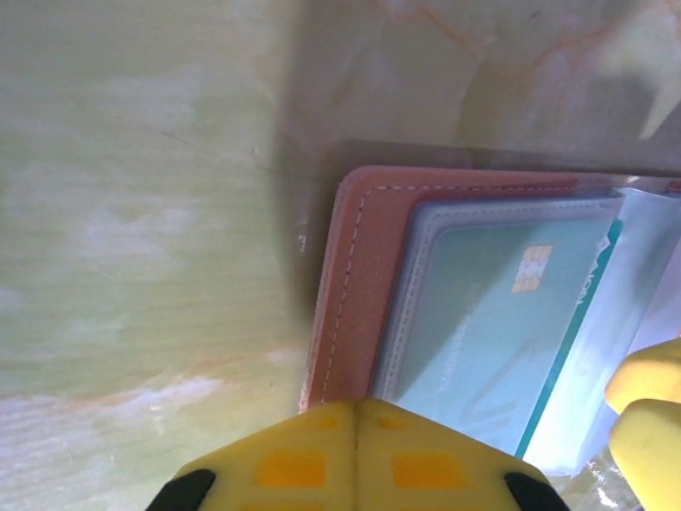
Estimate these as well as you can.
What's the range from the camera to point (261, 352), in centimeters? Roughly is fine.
Approximately 8 centimeters.
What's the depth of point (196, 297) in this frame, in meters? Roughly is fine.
Its depth is about 0.07 meters.
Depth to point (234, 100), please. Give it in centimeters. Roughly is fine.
Depth: 6 centimeters.
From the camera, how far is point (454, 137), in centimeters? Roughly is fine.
8 centimeters or so.
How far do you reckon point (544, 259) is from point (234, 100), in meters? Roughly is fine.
About 0.07 meters.
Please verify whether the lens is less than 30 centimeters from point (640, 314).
yes
